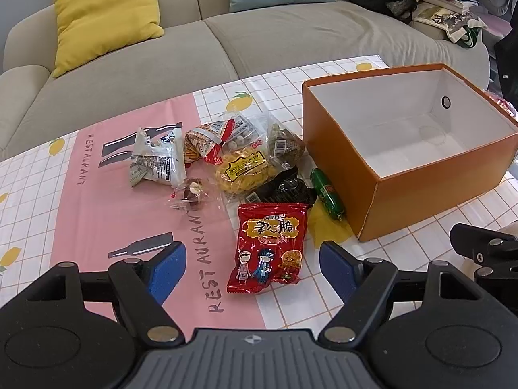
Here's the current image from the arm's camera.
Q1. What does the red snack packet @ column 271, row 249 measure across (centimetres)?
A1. Roughly 8.0 cm.

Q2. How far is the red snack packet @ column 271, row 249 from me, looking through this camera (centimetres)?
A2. Roughly 34.4 cm.

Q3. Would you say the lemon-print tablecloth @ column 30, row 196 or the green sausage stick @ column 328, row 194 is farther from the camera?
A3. The lemon-print tablecloth.

